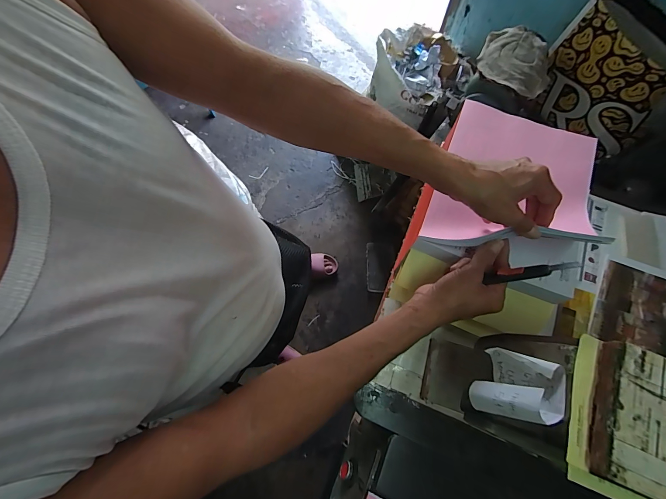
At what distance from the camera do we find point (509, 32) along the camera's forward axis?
786 millimetres

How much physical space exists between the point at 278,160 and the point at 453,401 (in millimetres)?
1579

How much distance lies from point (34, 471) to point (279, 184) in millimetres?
1650

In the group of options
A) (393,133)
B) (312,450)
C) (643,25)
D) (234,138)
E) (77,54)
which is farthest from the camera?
(234,138)

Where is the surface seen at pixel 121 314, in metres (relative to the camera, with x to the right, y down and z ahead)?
(-0.126, 0.038, 0.184)

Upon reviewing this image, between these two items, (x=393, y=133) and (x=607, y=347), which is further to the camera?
(x=393, y=133)

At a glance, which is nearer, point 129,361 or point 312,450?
point 129,361

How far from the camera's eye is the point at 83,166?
166 millimetres

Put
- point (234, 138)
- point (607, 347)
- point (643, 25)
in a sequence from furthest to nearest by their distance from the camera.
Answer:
point (234, 138), point (643, 25), point (607, 347)

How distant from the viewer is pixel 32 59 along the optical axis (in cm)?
14.9

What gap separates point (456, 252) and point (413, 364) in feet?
0.701

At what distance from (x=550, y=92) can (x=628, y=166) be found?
33.8cm

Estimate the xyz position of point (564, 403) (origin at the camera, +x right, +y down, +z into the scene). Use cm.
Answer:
(20.3, 13.5, 27.2)

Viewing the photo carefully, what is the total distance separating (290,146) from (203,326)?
1.664m

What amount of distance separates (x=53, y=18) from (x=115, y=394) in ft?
0.677

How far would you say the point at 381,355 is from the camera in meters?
0.352

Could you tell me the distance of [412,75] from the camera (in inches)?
46.93

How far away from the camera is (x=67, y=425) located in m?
0.161

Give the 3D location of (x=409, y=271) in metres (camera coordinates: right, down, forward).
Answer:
(0.117, 0.033, 0.478)

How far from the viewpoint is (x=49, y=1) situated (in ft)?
0.513

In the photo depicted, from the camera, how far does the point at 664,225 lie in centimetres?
59.8

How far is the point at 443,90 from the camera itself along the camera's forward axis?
1132mm

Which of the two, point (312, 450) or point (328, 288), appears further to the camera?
point (328, 288)
